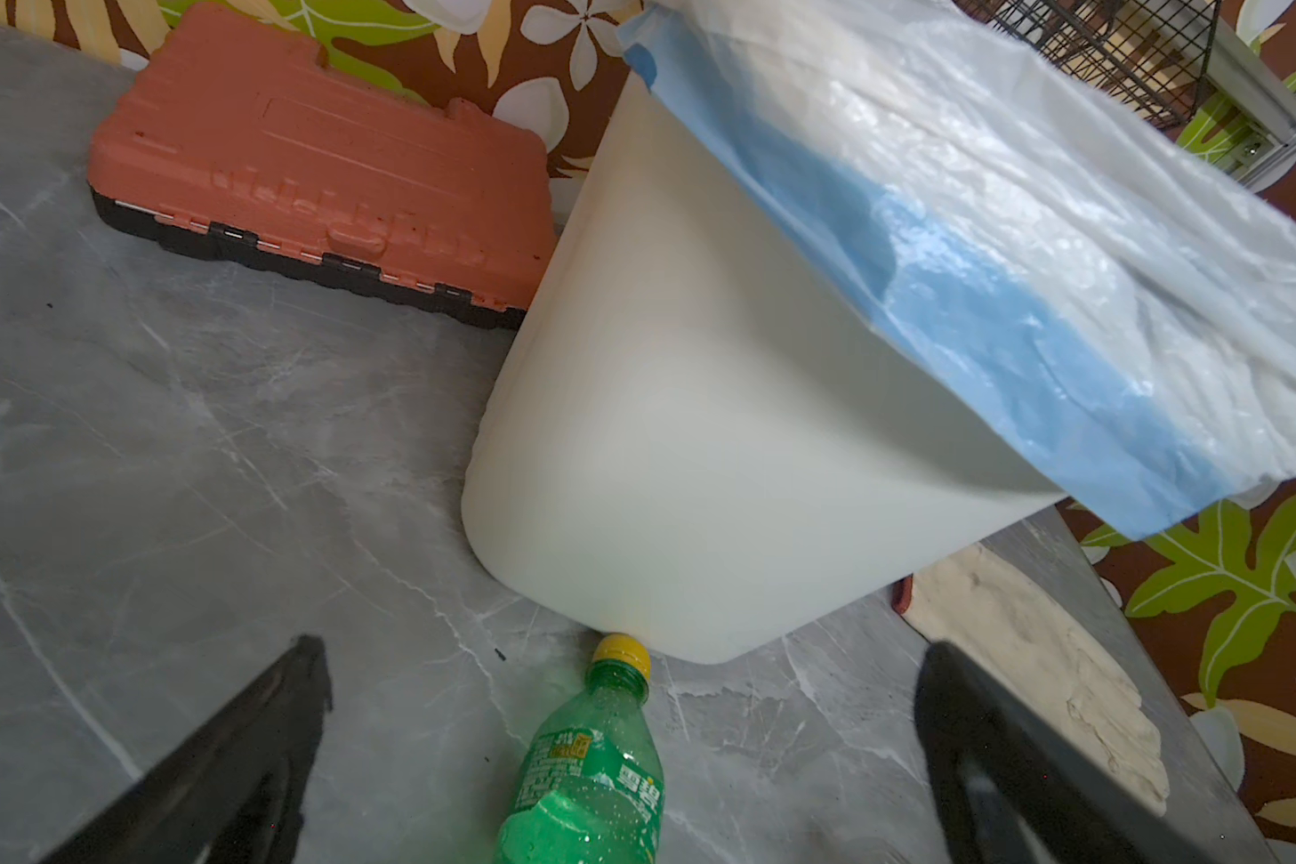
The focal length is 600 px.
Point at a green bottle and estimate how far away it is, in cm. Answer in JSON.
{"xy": [583, 821], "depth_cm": 22.2}
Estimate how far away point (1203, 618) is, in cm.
62.3
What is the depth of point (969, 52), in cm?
11.2
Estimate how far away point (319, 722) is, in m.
0.095
